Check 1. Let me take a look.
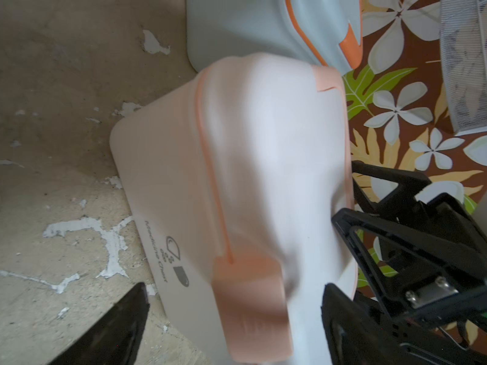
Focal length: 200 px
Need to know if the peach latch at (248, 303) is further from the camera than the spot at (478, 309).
nope
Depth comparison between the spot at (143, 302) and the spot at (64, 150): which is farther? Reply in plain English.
Looking at the spot at (143, 302) and the spot at (64, 150), the one further back is the spot at (64, 150).
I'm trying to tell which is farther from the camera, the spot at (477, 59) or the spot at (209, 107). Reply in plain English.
Between the spot at (477, 59) and the spot at (209, 107), the object deeper in the scene is the spot at (477, 59).
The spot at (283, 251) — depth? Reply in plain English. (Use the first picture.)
Measured from the camera, the spot at (283, 251) is 10.5 cm away.
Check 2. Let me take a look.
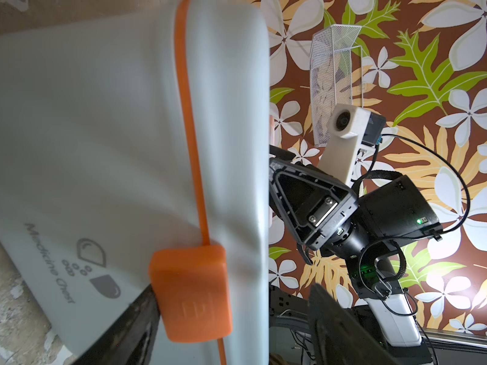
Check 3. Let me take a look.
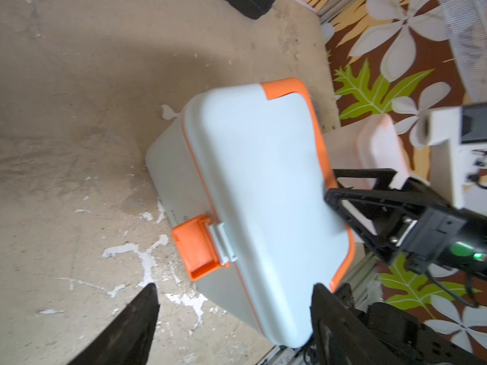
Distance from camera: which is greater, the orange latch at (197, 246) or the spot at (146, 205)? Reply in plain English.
For the orange latch at (197, 246) versus the spot at (146, 205), the deeper object is the spot at (146, 205).
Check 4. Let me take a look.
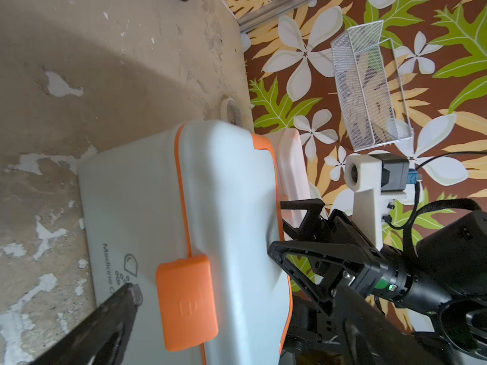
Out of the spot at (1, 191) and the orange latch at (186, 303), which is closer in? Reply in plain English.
Comparing the spot at (1, 191) with the orange latch at (186, 303), the nearer to the camera is the orange latch at (186, 303).
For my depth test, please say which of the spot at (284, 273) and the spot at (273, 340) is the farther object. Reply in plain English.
Of the spot at (284, 273) and the spot at (273, 340), the more distant from the viewpoint is the spot at (284, 273).
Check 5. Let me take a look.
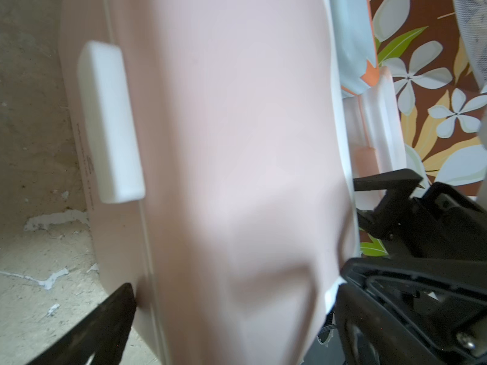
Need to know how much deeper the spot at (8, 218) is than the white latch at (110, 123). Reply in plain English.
The depth of the spot at (8, 218) exceeds that of the white latch at (110, 123) by 7.2 cm.
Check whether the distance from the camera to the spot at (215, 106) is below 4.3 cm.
nope
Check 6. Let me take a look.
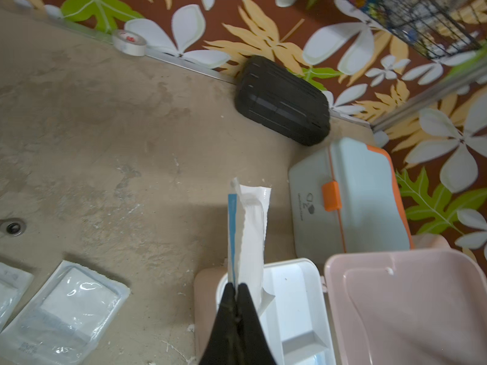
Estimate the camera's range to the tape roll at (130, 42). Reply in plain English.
Looking through the camera, the tape roll at (130, 42) is about 39.2 cm away.
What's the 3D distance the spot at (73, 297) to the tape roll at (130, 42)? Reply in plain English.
As the crow flies, the spot at (73, 297) to the tape roll at (130, 42) is 42.1 cm.
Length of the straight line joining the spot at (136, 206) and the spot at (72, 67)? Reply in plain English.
Straight-line distance, the spot at (136, 206) to the spot at (72, 67): 26.1 cm.
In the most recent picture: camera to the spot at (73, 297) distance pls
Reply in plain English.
The distance from the camera to the spot at (73, 297) is 26.2 cm.
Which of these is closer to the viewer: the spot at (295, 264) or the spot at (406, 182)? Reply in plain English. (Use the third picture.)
For the spot at (295, 264) versus the spot at (406, 182), closer to the camera is the spot at (295, 264).
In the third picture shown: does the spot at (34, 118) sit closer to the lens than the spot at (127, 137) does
yep
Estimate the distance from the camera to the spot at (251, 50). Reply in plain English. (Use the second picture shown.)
The spot at (251, 50) lies at roughly 6.3 cm from the camera.
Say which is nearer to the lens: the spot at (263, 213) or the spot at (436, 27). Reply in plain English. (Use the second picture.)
The spot at (263, 213) and the spot at (436, 27) differ in depth, and the closer of them is the spot at (263, 213).
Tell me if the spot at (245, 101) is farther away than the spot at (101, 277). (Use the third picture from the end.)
yep
